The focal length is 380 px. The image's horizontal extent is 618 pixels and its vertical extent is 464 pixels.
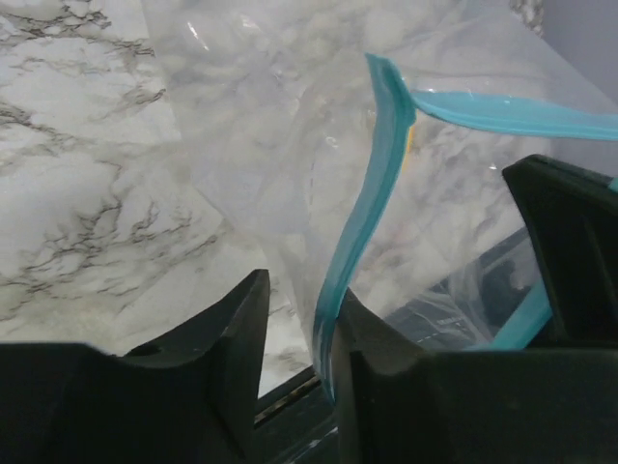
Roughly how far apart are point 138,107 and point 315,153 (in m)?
0.169

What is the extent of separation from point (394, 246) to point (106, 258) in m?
0.319

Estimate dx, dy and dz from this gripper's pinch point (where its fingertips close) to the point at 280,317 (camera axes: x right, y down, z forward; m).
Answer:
(-0.025, 0.064, 0.237)

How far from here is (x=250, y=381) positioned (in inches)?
4.16

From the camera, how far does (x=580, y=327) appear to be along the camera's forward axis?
0.159 meters

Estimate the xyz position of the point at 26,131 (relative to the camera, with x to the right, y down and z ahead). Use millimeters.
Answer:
(-192, -71, 252)

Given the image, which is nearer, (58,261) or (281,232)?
(58,261)

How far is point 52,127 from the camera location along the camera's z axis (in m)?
0.260

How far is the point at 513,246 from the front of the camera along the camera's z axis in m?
0.646

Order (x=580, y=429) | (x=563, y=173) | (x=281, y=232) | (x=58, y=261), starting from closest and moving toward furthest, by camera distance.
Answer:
(x=580, y=429) → (x=563, y=173) → (x=58, y=261) → (x=281, y=232)

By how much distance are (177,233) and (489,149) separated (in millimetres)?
478

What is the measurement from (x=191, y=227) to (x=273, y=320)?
127 millimetres

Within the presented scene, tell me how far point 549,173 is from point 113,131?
0.929 ft

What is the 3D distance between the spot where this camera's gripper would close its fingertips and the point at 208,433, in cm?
8.5

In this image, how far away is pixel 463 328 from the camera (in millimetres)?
562

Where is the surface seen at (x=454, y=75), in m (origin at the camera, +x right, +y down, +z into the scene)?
(0.190, -0.214, 0.499)

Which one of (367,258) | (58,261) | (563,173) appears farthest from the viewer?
(367,258)

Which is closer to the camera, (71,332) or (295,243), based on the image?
(71,332)

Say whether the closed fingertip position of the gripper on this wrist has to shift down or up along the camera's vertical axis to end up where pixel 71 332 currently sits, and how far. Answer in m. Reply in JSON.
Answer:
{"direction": "down", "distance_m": 0.053}

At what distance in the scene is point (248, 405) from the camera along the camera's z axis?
102mm

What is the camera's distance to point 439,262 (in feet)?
1.740

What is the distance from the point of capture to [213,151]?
0.328 m

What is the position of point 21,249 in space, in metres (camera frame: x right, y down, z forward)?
(-0.200, 0.009, 0.258)

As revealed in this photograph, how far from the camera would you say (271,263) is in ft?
1.224

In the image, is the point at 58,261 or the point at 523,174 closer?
the point at 523,174

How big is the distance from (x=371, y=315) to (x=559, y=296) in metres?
0.112

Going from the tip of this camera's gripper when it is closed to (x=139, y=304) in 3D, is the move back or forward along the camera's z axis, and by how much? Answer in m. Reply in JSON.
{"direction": "forward", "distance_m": 0.157}
